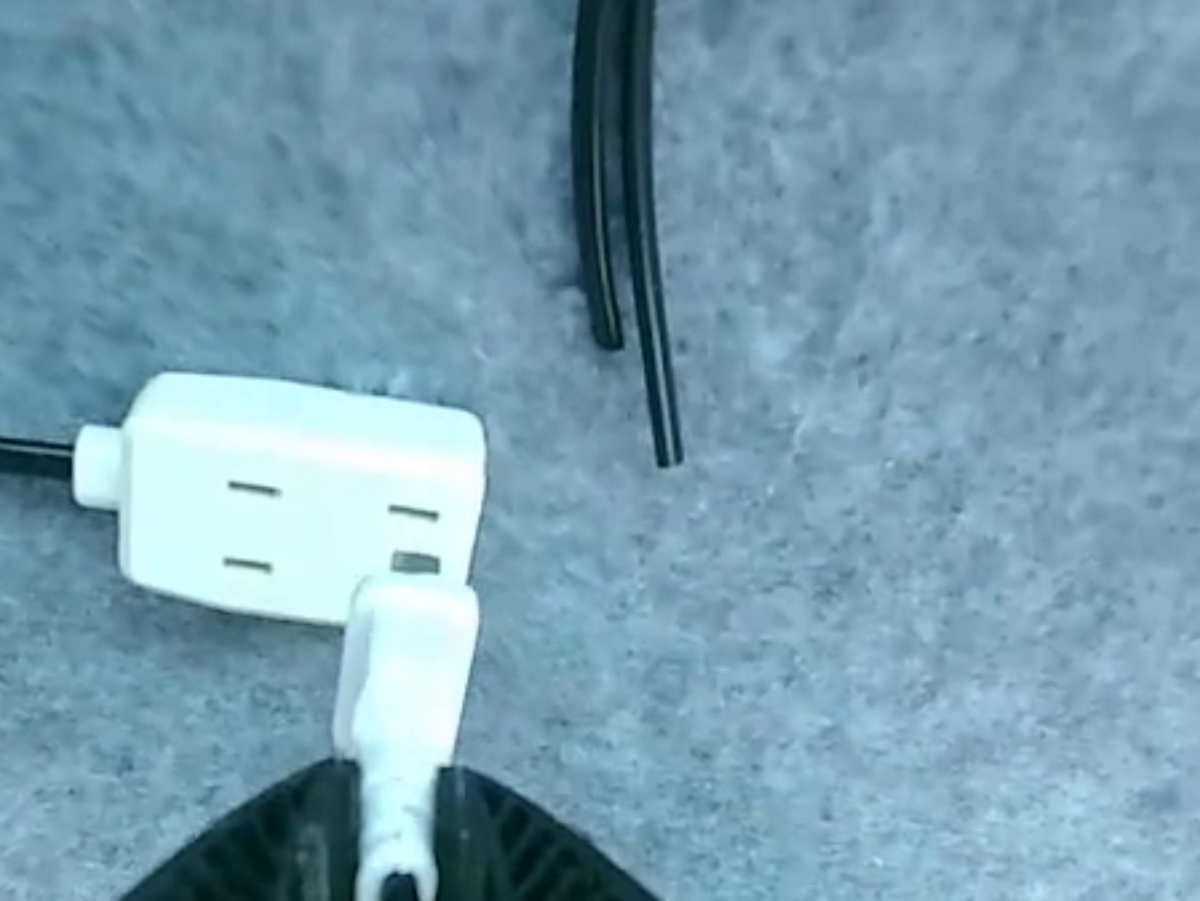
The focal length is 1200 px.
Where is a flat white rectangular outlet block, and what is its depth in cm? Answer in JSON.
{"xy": [279, 493], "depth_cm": 16.6}
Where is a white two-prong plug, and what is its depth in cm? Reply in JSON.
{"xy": [404, 680], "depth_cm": 13.9}
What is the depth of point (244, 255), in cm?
16.8
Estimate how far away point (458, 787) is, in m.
0.13
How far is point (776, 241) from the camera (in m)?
0.17
